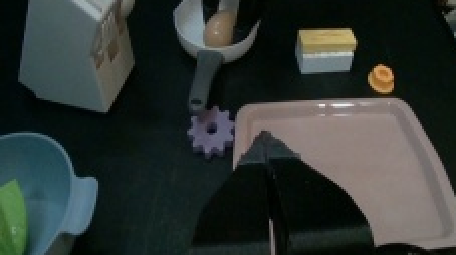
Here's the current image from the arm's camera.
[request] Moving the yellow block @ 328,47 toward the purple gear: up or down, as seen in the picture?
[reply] down
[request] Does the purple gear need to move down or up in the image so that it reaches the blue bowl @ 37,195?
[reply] down
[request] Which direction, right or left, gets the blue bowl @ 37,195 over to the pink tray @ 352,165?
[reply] right
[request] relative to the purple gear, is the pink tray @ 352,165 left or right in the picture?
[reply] right
